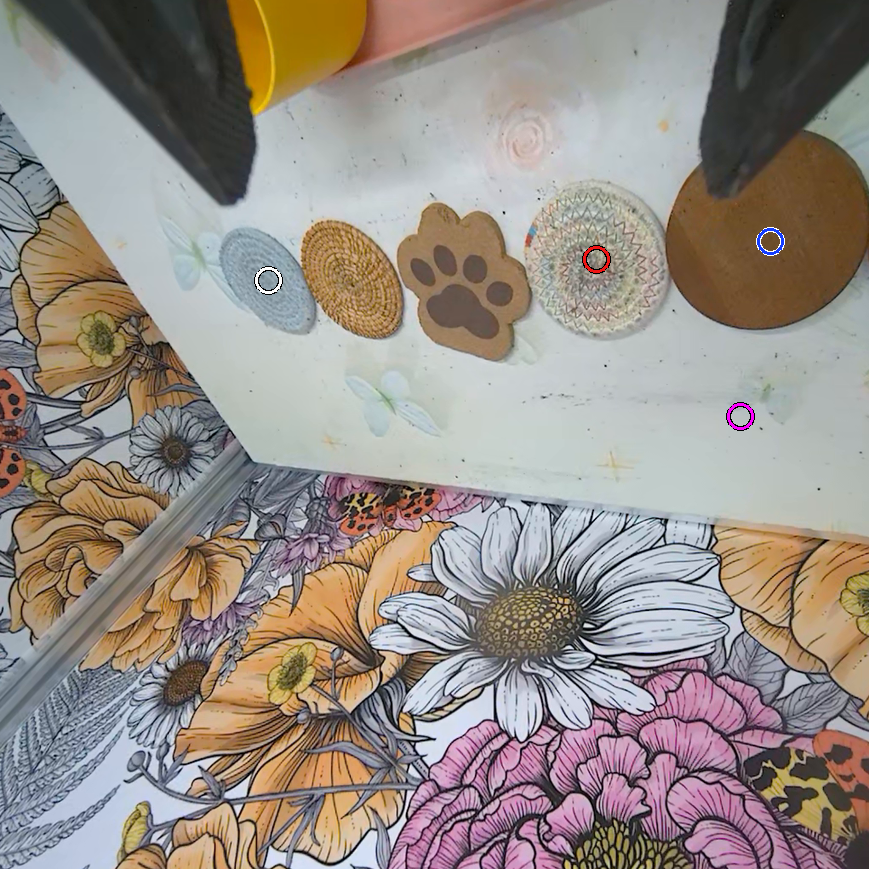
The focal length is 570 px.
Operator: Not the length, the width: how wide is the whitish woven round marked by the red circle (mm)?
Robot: 96
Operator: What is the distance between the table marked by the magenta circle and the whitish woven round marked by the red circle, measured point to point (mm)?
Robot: 158
